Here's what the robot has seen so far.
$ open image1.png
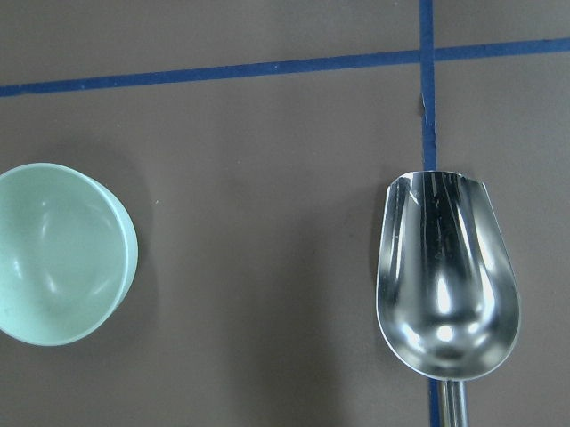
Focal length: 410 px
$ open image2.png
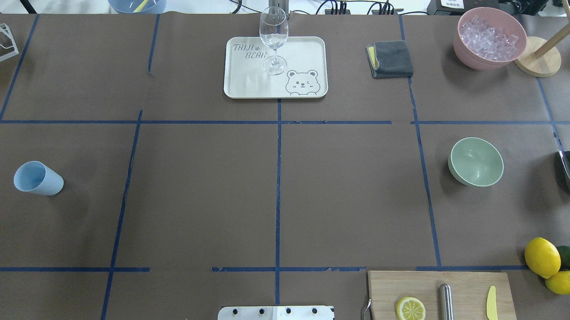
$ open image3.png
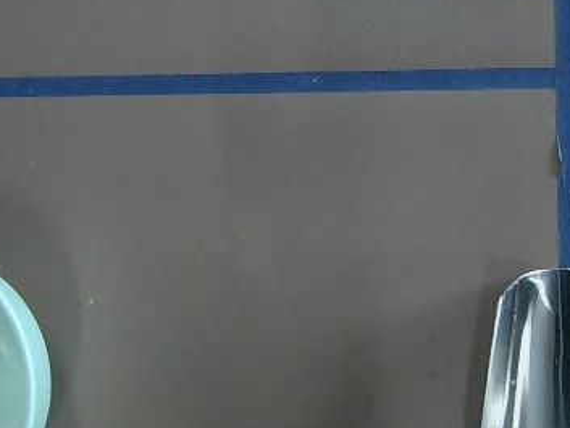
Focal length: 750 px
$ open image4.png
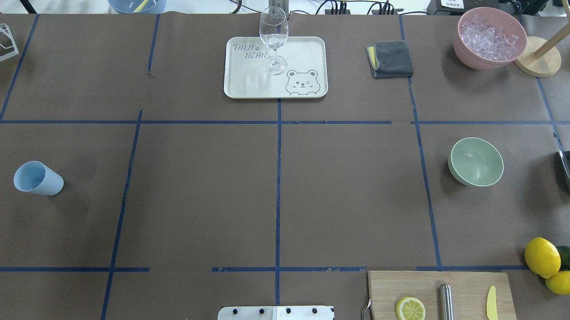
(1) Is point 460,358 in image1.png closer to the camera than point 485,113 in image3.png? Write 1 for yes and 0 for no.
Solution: 1
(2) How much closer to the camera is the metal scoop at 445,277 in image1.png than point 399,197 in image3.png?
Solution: 4.7 cm.
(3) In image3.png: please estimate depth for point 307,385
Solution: 34.8 cm.
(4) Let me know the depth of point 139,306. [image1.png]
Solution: 35.6 cm.
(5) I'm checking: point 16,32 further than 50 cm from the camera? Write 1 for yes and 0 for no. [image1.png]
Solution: 0
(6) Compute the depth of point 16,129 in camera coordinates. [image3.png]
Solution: 38.0 cm.
